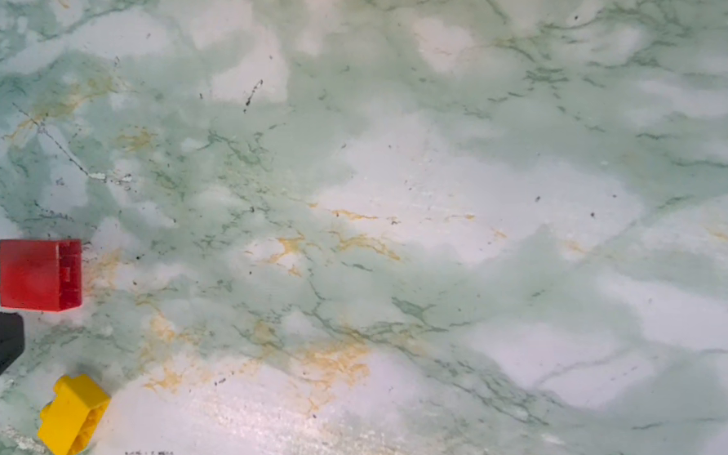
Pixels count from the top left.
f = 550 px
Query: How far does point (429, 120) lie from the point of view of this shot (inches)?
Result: 8.5 in or so.
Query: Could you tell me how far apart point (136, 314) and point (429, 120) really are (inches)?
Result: Roughly 6.2 in in a straight line.
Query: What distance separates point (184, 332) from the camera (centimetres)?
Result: The camera is 24.2 cm from point (184, 332).
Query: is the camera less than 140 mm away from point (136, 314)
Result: No.
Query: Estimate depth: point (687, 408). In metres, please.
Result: 0.200 m from the camera.
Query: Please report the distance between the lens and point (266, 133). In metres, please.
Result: 0.230 m or so.
